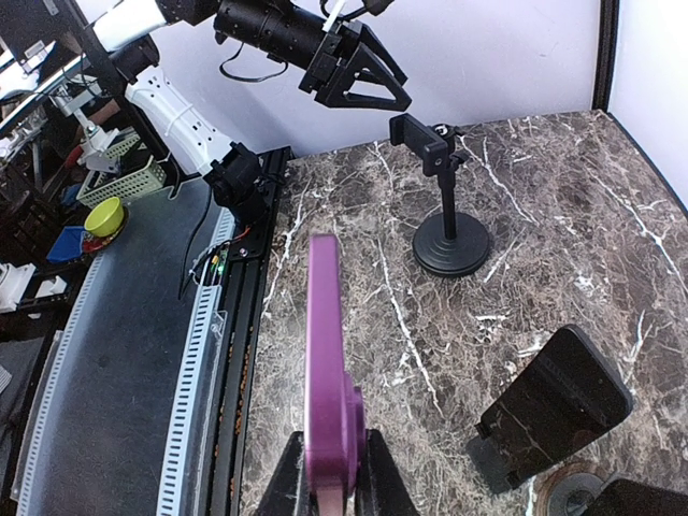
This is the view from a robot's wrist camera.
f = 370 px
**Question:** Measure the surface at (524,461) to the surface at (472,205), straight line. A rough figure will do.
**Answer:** Around 40 cm, point to point.

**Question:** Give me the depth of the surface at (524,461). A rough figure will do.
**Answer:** Estimated at 23 cm.

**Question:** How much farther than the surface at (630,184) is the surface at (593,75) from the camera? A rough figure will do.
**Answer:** 12 cm more distance.

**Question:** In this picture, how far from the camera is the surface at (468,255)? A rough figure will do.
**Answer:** It's 48 cm away.

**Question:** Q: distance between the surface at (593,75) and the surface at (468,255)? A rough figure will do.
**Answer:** Just about 56 cm.

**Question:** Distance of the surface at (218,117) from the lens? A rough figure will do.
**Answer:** Roughly 74 cm from the viewpoint.

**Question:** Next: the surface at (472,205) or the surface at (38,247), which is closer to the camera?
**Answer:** The surface at (472,205), by the look of it.

